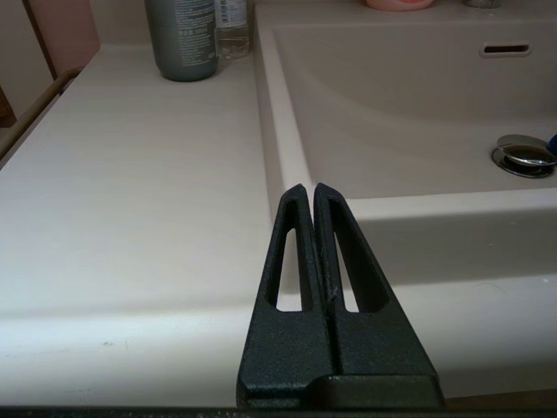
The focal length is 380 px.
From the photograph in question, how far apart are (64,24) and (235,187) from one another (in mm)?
425

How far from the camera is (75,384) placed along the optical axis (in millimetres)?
175

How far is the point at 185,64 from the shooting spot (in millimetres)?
423

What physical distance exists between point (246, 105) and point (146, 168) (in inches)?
5.38

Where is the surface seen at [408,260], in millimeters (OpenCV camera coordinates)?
(68, 27, 197)

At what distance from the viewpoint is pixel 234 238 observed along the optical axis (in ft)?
0.82

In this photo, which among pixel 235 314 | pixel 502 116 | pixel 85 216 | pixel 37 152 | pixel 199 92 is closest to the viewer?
pixel 235 314

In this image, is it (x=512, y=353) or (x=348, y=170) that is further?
(x=348, y=170)

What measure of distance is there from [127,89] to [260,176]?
0.22m

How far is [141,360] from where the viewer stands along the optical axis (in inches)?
7.12

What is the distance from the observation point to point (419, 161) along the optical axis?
0.43m

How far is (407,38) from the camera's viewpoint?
45.3 centimetres

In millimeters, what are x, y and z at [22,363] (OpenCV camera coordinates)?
(-123, 74, 176)

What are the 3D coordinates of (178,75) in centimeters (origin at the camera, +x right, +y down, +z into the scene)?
(-11.4, -15.2, 43.1)

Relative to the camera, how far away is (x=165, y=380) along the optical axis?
179 mm

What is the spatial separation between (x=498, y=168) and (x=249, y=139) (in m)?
0.30

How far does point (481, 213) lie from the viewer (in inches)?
7.19

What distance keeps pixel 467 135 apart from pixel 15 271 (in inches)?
19.71

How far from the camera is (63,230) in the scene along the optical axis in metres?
0.25

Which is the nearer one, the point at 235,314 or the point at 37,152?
the point at 235,314

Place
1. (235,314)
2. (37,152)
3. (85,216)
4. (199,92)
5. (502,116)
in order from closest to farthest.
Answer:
(235,314) < (85,216) < (37,152) < (199,92) < (502,116)

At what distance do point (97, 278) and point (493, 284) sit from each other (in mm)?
234

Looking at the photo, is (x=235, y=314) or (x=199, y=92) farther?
(x=199, y=92)
